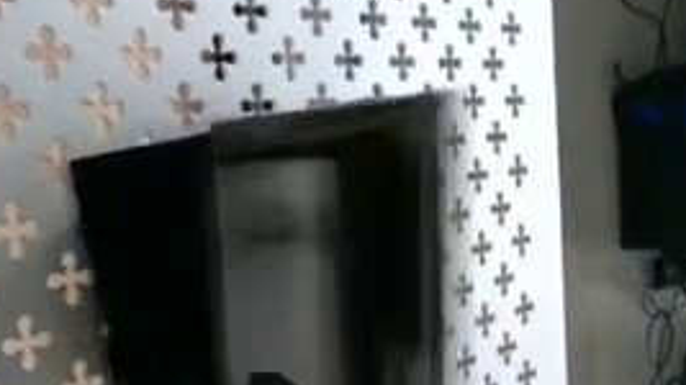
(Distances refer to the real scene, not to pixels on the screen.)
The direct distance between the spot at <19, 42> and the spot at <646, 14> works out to 270 cm.
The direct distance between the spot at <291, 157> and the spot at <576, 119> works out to 228 cm.
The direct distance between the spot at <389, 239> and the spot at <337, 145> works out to 2 cm.
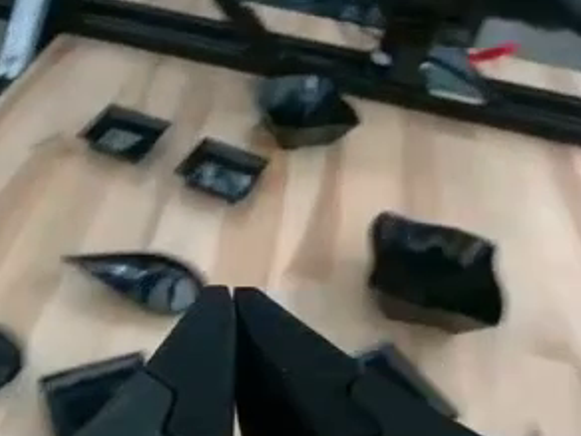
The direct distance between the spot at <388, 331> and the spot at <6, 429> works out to 25 cm.
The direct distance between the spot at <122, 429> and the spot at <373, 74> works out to 66 cm.
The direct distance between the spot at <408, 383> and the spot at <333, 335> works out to 6 cm.
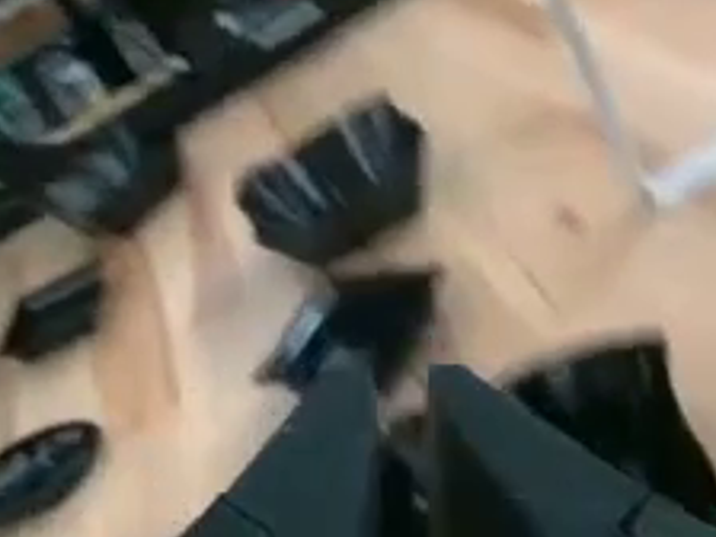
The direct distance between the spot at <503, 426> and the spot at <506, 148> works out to 40 cm.
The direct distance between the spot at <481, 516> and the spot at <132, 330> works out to 45 cm.
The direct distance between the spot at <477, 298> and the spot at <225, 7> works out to 41 cm.
